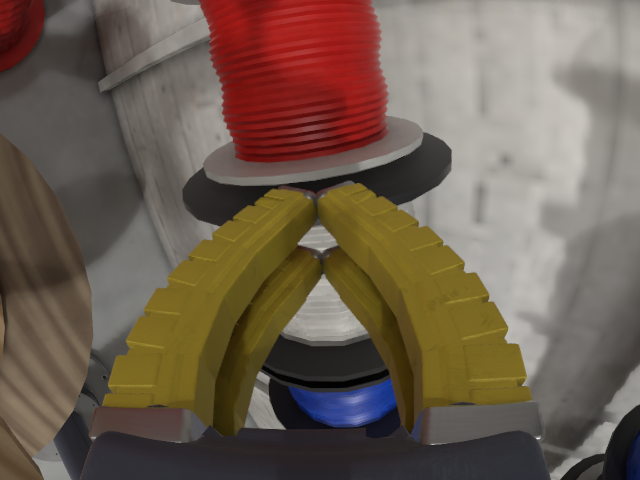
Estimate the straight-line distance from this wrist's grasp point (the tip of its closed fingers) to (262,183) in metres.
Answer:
0.084

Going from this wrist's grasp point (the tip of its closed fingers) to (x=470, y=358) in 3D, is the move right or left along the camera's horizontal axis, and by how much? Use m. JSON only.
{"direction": "right", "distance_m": 0.032}

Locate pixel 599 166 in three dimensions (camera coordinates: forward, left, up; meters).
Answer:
(0.294, -0.341, 0.090)

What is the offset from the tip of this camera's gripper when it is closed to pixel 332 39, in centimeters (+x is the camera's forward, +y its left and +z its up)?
(4.3, -0.8, 12.9)

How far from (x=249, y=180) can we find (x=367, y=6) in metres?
0.157

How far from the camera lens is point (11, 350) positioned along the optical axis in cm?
38.6

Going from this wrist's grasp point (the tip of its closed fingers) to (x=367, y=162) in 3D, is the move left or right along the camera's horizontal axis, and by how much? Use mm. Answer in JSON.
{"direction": "right", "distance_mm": 31}

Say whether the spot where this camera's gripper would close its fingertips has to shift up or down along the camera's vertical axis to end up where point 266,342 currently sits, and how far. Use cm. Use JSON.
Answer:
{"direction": "down", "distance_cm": 4.2}

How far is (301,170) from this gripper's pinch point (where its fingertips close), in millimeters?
75

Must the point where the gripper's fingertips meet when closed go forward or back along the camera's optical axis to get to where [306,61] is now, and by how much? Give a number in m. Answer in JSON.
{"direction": "forward", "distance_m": 0.049}

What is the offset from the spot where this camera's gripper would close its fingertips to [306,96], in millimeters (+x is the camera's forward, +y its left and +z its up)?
(60, 9, 92)

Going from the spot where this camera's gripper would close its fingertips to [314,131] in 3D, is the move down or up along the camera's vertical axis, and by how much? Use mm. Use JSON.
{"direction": "up", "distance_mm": 71}

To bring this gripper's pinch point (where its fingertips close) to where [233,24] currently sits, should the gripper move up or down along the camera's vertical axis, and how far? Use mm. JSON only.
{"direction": "up", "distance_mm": 145}

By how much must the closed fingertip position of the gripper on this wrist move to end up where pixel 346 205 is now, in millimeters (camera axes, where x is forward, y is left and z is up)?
(-28, -10, 9)

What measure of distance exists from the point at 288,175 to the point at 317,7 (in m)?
0.116

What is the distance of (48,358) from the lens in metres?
0.451

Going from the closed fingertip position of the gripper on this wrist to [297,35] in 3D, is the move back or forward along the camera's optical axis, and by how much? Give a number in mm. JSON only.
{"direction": "forward", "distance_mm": 36}

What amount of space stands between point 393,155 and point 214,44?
159mm

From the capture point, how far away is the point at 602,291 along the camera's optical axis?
1.161 feet

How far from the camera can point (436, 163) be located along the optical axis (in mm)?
239
